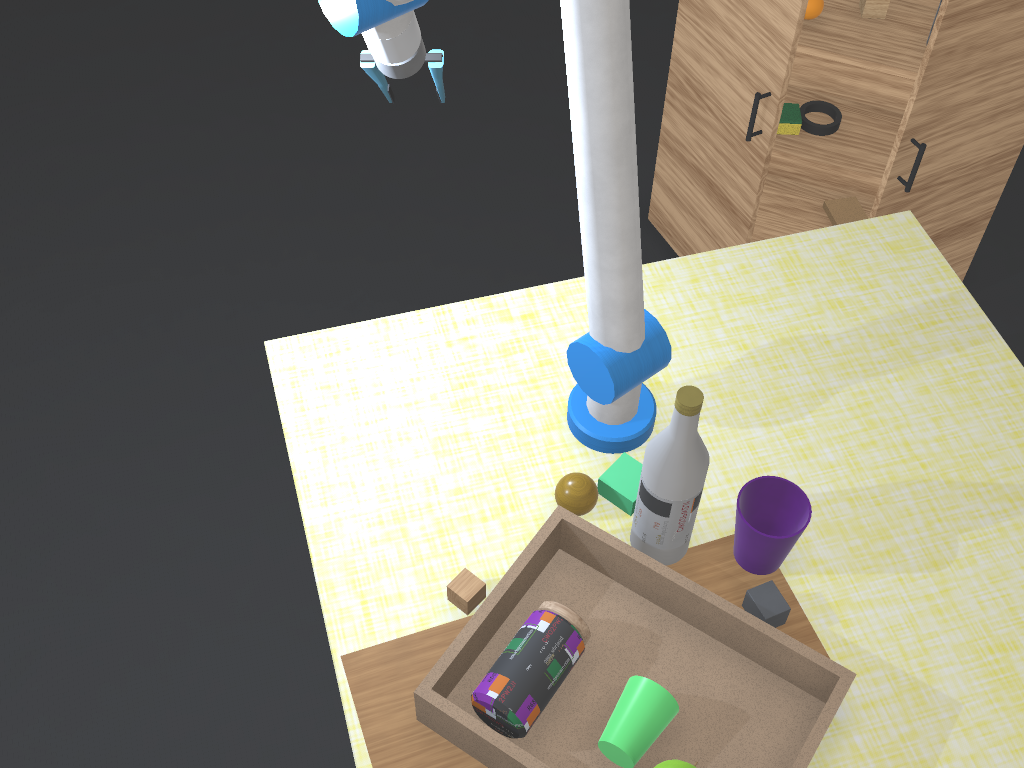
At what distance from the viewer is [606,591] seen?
149.8cm

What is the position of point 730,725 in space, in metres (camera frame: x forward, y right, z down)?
(1.390, 0.253, 0.396)

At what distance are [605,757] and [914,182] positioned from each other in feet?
4.838

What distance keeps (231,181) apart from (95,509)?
100.6 centimetres

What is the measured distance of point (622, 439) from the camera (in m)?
1.609

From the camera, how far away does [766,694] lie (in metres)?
1.415

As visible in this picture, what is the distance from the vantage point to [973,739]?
138.9cm

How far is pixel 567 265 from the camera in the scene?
114.42 inches

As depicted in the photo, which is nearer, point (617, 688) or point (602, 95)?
point (602, 95)

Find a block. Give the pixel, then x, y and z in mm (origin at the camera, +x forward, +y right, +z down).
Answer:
(621, 483), at (1565, 143, 130)

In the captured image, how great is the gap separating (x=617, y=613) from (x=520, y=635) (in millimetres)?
152

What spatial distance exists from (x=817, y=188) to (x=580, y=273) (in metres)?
0.684

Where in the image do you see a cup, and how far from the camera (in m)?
(637, 721), 1.328 m

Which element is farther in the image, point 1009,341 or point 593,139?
point 1009,341

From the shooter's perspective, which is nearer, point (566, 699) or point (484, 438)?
point (566, 699)

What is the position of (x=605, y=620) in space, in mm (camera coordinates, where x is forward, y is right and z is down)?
(1472, 115, 290)

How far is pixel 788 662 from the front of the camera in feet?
4.582

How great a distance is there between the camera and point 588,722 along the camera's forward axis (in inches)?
54.72

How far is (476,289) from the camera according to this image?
2851 millimetres
